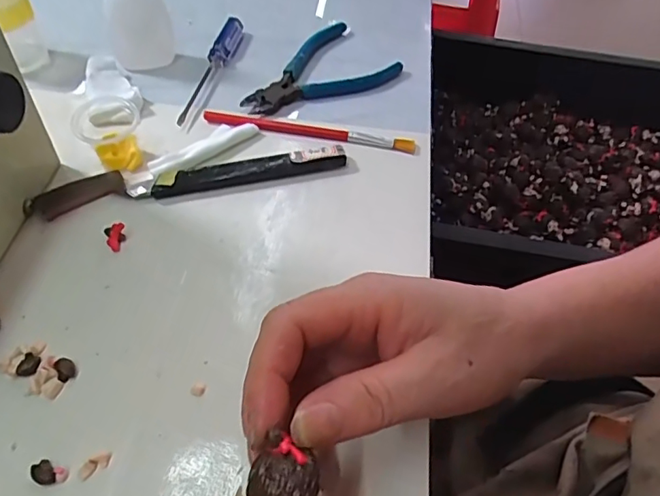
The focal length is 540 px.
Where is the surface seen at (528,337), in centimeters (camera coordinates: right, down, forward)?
(8.2, 3.7, 22.3)

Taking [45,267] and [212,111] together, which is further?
[212,111]

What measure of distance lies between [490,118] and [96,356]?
2.258ft

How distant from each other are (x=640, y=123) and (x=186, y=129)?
2.546ft

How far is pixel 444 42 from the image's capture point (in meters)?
0.84

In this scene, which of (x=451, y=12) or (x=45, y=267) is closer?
(x=45, y=267)

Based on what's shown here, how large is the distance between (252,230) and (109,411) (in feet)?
0.41

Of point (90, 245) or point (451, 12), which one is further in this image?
point (451, 12)

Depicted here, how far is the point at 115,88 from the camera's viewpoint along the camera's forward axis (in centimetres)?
37.8

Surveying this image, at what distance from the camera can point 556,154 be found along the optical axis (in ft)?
2.40

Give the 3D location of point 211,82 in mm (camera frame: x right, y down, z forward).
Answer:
(-88, -122, 401)

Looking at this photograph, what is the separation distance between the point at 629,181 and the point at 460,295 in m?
0.60

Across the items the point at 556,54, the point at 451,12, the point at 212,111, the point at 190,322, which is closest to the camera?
the point at 190,322

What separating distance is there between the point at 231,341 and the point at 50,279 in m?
0.11

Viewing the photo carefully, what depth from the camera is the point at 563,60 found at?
0.78m

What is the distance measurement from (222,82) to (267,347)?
26.9 centimetres

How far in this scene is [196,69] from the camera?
1.346ft

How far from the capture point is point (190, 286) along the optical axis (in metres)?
0.30

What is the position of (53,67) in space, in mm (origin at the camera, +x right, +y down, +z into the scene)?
(-211, -138, 412)

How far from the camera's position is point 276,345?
0.19 metres

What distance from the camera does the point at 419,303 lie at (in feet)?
0.70

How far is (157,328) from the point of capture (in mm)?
278

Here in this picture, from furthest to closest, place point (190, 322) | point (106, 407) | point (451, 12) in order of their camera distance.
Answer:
1. point (451, 12)
2. point (190, 322)
3. point (106, 407)
